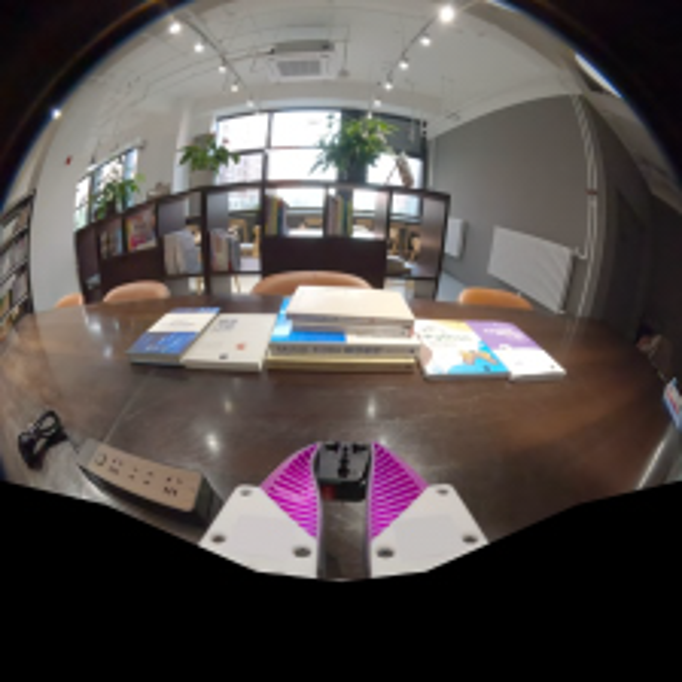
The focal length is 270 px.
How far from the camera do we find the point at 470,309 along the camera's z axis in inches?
32.94

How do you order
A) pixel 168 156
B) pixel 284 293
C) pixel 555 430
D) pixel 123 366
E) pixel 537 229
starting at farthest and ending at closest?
1. pixel 168 156
2. pixel 537 229
3. pixel 284 293
4. pixel 123 366
5. pixel 555 430

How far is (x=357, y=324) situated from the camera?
0.49 metres

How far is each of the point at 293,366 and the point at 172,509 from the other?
32.4cm

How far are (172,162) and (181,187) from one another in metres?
0.73

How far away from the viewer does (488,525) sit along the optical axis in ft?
0.69

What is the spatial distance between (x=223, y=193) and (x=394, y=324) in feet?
5.98

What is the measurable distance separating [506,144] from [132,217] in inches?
174.99

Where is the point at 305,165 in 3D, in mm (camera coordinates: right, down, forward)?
(-796, -3888, 4985)

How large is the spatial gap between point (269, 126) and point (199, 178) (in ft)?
6.58

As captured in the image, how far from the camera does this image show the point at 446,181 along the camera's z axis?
438.4cm

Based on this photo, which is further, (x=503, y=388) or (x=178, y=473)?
(x=503, y=388)

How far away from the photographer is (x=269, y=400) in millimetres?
396

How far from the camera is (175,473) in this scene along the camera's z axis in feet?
0.72

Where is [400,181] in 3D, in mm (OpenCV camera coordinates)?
(443, -1201, 1719)

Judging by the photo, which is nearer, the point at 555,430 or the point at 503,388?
the point at 555,430

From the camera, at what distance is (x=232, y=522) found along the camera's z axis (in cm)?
7.1

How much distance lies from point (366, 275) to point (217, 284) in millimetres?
1016

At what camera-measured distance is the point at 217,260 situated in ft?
5.17

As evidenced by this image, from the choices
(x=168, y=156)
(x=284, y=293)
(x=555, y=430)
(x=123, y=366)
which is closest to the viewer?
(x=555, y=430)

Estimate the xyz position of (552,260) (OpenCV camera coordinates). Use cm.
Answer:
(223.8, -84.8, 204.3)

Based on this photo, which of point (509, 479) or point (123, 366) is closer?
point (509, 479)

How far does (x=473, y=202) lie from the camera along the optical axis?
3597mm
